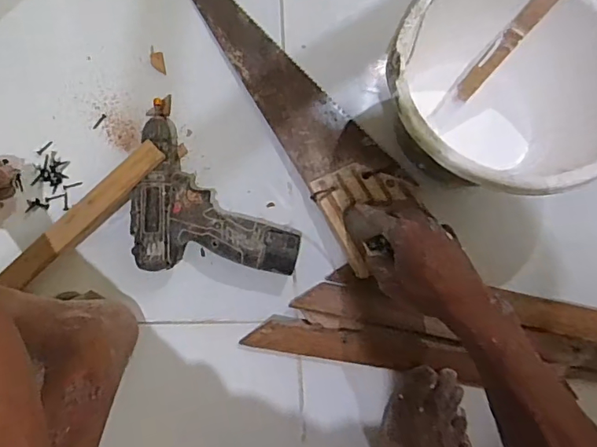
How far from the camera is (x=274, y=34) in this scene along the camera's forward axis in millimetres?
653

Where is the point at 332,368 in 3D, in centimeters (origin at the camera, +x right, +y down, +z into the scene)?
(3.3, 15.5, 58.2)

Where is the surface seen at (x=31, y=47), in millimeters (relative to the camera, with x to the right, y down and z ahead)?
(-366, -241, 612)

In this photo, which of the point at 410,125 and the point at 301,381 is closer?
the point at 410,125

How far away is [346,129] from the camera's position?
0.632 meters

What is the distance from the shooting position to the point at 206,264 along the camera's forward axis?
595mm

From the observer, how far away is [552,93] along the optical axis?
0.577 metres

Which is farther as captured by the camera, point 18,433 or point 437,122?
point 437,122

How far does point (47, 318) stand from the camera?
1.490 feet

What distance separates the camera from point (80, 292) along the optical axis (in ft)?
1.854

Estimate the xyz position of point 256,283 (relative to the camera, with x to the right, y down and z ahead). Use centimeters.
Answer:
(-5.3, 6.8, 59.8)

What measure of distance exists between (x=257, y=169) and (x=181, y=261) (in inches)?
5.81

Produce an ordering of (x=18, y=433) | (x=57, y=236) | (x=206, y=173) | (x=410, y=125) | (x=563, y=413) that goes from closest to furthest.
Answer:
(x=18, y=433), (x=563, y=413), (x=410, y=125), (x=57, y=236), (x=206, y=173)

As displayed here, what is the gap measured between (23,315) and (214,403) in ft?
0.761

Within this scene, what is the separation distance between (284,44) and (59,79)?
1.009 ft

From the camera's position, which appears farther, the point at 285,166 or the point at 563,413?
the point at 285,166

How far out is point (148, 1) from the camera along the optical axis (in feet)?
2.087

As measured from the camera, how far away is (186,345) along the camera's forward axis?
22.56 inches

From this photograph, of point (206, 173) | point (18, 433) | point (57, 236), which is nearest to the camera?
point (18, 433)

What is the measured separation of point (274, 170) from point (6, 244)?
342 mm

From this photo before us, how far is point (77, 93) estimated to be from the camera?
60.7 centimetres

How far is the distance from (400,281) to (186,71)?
37.6 centimetres

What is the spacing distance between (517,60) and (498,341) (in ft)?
1.140
